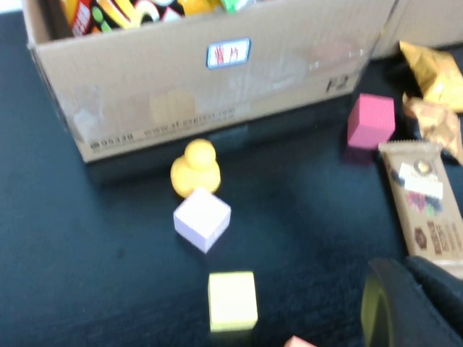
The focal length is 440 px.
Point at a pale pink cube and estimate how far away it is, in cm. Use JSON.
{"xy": [201, 217], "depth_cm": 38.2}
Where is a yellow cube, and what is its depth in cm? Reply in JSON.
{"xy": [232, 289], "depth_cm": 35.1}
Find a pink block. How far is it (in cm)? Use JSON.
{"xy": [372, 122], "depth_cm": 44.3}
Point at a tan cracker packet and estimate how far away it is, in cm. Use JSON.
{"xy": [430, 217], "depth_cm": 40.7}
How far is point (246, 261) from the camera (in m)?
0.397
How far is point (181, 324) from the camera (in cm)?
36.6
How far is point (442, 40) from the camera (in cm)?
52.9
